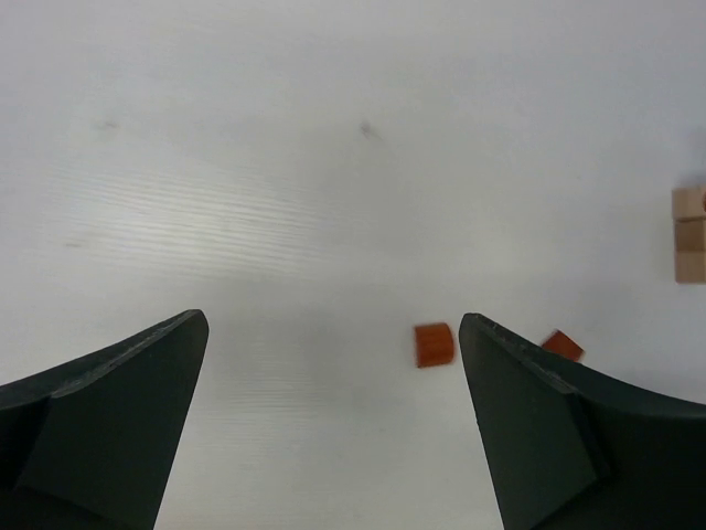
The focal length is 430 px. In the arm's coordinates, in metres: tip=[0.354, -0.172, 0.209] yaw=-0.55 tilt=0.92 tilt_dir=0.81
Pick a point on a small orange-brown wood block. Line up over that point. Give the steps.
Small orange-brown wood block: pixel (435, 348)
Going straight down, the gripper lands at: (278, 296)
Gap right in the picture: about 0.129 m
Gap up in the picture: about -0.044 m
Picture right, in the arm's axes = (cos(yaw), sin(yaw)) = (cos(-0.55), sin(-0.55)) = (0.853, -0.523)
Picture up, in the arm's axes = (-sin(yaw), cos(yaw)) = (0.523, 0.853)
Move = gap right * picture right + gap up * picture up = 0.129 * (0.853, -0.523) + (-0.044) * (0.523, 0.853) = (0.087, -0.105) m
New position = tip + move = (0.354, -0.172) + (0.087, -0.105) = (0.441, -0.277) m
Distance to move = sqrt(0.087^2 + (-0.105)^2) = 0.136 m
Lined up to begin with (within 0.02 m)? 0.136 >= 0.02, so no
